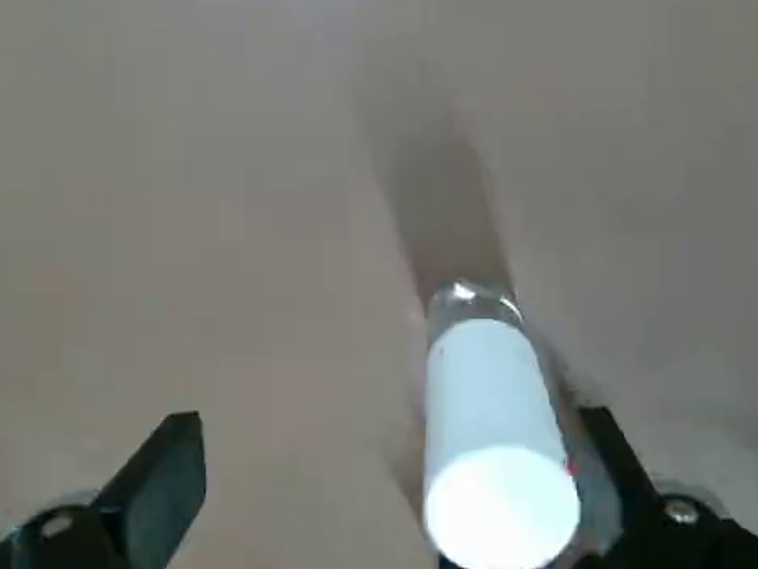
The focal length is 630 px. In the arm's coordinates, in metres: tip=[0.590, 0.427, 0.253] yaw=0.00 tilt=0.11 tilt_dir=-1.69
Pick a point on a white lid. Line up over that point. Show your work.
White lid: pixel (502, 506)
Going straight down, the gripper lands at: (423, 190)
Offset right in the picture: about 0.033 m
Offset up in the picture: about -0.076 m
Picture right, in the arm's axes = (cos(yaw), sin(yaw)) = (cos(0.00), sin(0.00)) = (1.000, 0.000)
Picture up, in the arm's axes = (-sin(yaw), cos(yaw)) = (0.000, 1.000)
Move = offset right * picture right + offset up * picture up = 0.033 * (1.000, 0.000) + (-0.076) * (0.000, 1.000) = (0.033, -0.076) m
Target = tip + move = (0.590, 0.427) + (0.033, -0.076) = (0.623, 0.351) m
Distance to move = sqrt(0.033^2 + (-0.076)^2) = 0.083 m
Already lined up (within 0.02 m)? 0.083 >= 0.02, so no
